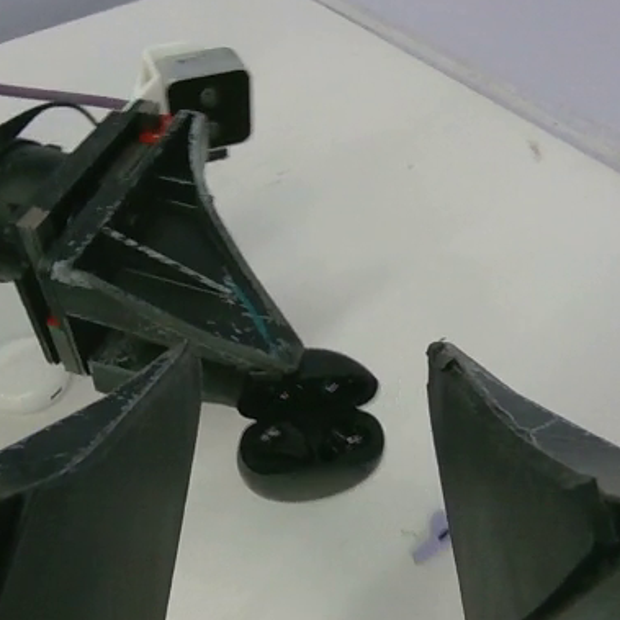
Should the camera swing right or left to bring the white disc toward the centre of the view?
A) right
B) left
B

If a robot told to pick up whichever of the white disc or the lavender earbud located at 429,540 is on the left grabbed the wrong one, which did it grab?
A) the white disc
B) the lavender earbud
B

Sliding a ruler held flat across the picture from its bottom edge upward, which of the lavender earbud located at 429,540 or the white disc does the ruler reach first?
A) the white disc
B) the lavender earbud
B

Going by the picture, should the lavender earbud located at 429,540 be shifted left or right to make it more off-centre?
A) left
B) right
B

